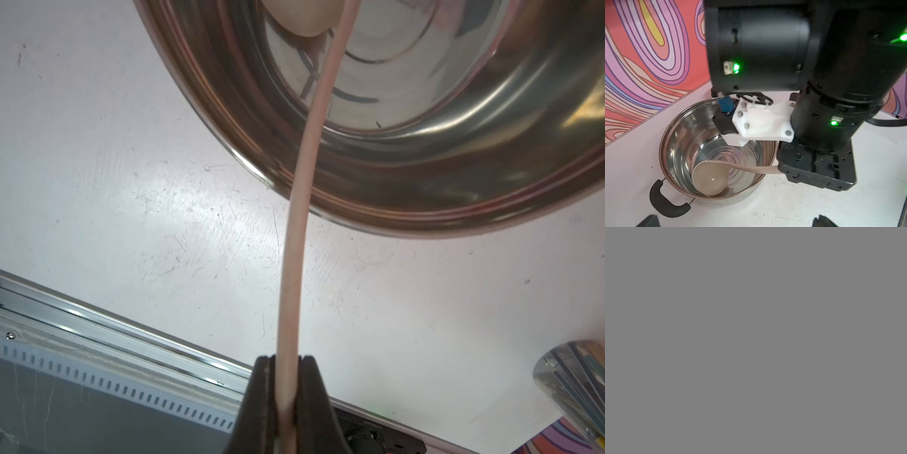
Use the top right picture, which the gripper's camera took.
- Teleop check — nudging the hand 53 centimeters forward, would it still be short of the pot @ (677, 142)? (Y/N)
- N
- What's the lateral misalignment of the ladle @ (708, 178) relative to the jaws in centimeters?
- 6.2 centimeters to the left, roughly.
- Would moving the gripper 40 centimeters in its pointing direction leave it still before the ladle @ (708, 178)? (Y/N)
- N
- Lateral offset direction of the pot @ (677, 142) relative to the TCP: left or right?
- The answer is left.
